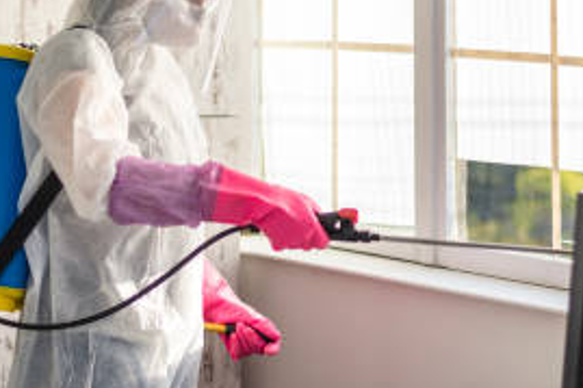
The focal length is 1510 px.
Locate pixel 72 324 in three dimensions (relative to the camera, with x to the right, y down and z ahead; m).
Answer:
(-0.38, 0.23, 2.70)

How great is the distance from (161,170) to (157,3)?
0.38 metres

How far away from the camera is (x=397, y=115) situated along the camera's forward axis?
359 cm

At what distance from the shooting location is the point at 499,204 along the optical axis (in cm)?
335

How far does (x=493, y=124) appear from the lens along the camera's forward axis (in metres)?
3.34

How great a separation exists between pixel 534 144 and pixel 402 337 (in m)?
0.53

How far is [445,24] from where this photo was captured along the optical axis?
344cm

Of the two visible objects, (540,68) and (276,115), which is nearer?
(540,68)

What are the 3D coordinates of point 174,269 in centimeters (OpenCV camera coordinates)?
(-21, 14, 276)

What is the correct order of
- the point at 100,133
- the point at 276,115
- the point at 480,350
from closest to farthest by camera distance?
1. the point at 100,133
2. the point at 480,350
3. the point at 276,115

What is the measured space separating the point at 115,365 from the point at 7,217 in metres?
0.33

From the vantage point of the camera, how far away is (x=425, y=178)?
349 cm

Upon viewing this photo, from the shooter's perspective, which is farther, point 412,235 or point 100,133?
point 412,235

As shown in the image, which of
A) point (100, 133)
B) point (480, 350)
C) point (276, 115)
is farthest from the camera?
point (276, 115)

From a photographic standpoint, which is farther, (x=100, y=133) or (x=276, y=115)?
(x=276, y=115)

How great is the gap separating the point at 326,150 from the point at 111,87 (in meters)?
1.22

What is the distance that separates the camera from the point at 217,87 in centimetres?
380

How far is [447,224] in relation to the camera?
3.47 m

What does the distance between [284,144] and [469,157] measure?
0.67m

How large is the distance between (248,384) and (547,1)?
53.1 inches

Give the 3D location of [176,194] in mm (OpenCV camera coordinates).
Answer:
(-196, 0, 2602)

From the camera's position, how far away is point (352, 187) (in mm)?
3743

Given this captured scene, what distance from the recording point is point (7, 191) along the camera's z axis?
2.75 m
